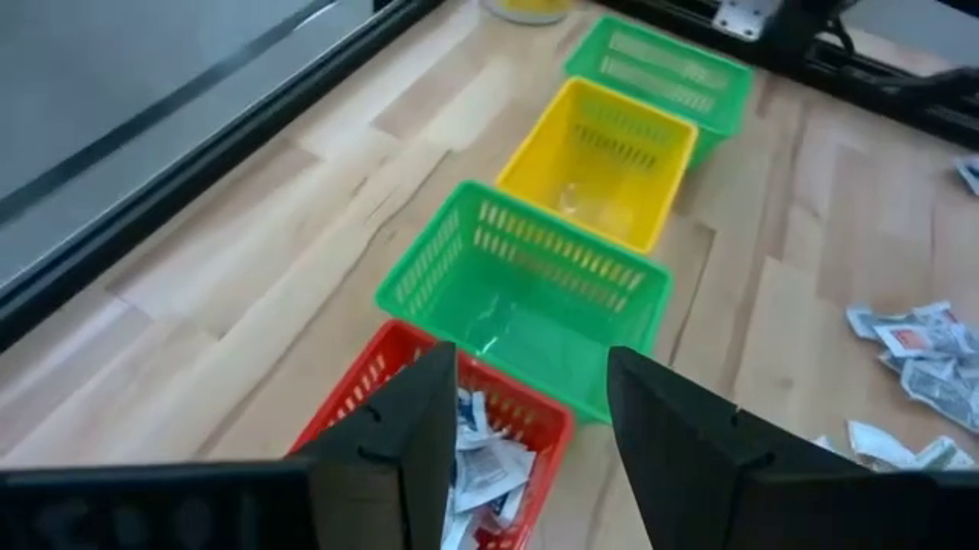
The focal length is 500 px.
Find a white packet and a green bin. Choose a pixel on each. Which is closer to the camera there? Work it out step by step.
White packet: at (491, 474), depth ≈ 24.0 cm
Green bin: at (508, 281), depth ≈ 35.8 cm
Comparison: 24.0 < 35.8
Closer: white packet
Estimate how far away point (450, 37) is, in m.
0.520
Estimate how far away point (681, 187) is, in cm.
44.0
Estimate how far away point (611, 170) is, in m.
0.437
